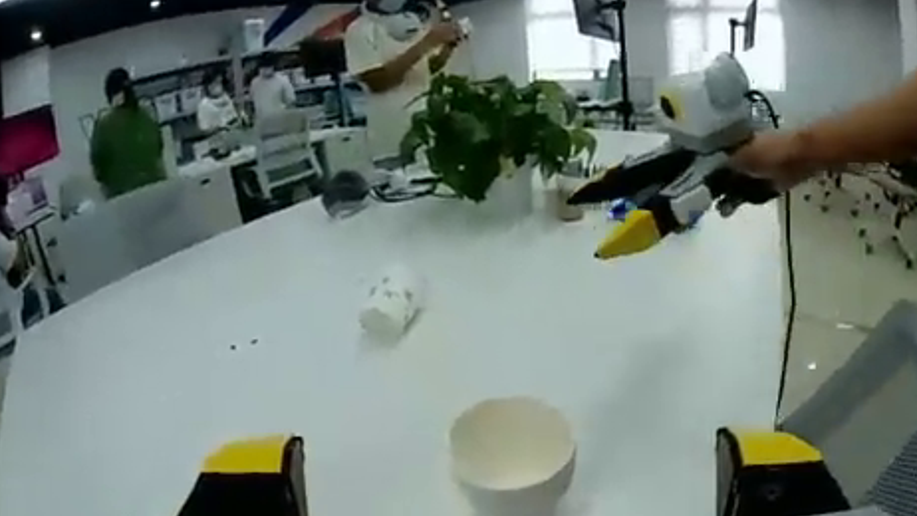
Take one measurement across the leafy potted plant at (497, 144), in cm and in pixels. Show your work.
Actual size ≈ 27.0 cm
Edge pixels: (493, 207), (503, 79)
Size in pixels = √((503 − 493)² + (207 − 79)²) = 128 px
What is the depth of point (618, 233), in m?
0.302
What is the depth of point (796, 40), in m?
3.782
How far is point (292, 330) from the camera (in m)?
0.515
